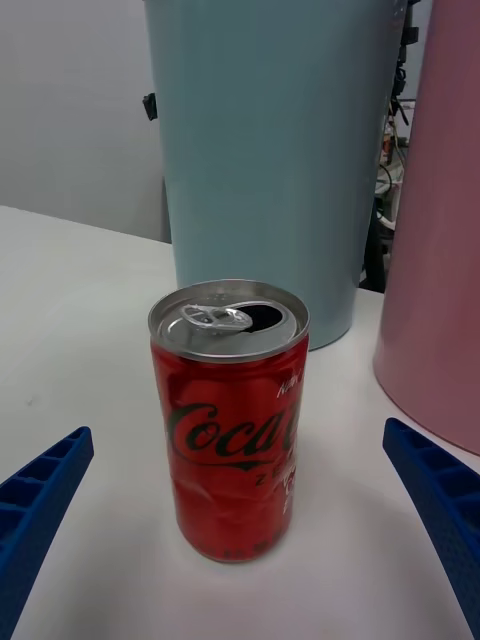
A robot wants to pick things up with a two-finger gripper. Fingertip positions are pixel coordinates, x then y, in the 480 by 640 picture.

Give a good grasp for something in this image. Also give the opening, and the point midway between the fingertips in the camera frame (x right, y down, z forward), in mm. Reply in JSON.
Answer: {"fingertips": [[126, 387], [331, 381]], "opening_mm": 74, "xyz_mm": [-2, 22, 142]}

